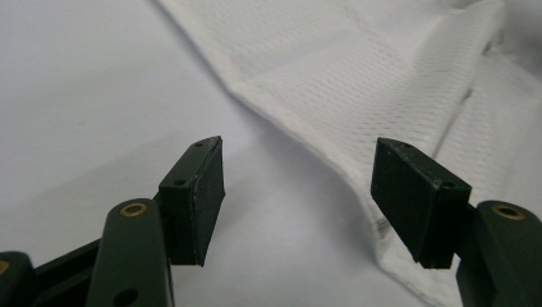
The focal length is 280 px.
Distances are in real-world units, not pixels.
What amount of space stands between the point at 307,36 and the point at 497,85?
0.200 m

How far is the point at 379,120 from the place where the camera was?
0.184m

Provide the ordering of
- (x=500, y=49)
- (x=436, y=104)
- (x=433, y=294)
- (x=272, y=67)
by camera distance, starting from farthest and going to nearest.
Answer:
(x=500, y=49)
(x=436, y=104)
(x=272, y=67)
(x=433, y=294)

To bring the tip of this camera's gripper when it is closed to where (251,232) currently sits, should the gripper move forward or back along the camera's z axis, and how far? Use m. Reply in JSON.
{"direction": "forward", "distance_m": 0.023}

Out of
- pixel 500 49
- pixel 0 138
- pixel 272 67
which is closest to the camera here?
pixel 0 138

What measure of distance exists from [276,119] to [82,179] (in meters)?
0.102

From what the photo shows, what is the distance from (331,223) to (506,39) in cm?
31.9

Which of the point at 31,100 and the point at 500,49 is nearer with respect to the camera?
the point at 31,100

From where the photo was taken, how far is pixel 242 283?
0.405 feet

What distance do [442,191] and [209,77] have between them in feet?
0.440

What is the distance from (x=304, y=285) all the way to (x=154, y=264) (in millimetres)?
99

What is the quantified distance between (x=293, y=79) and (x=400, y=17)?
150mm

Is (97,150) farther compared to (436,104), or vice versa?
(436,104)

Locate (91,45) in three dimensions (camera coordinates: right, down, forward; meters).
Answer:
(-0.096, -0.058, 0.147)

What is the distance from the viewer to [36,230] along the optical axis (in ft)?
0.354

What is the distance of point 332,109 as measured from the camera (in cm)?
17.9

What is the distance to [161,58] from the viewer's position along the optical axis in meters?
0.158

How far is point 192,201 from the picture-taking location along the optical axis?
0.070 metres

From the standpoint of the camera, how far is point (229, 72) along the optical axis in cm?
16.8

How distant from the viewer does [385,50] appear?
0.732 feet

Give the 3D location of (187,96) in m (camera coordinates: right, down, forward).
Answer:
(-0.046, -0.032, 0.153)

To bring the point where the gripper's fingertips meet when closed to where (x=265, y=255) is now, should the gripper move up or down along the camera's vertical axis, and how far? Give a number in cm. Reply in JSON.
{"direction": "down", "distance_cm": 4.6}

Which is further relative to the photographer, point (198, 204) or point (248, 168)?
point (248, 168)

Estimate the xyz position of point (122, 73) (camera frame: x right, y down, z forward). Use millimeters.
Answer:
(-79, -43, 146)

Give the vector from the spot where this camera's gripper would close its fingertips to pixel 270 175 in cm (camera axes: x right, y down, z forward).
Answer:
(-1.0, 1.0, 3.8)

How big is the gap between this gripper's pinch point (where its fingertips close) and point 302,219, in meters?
0.047

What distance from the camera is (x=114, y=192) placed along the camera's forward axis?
0.122m
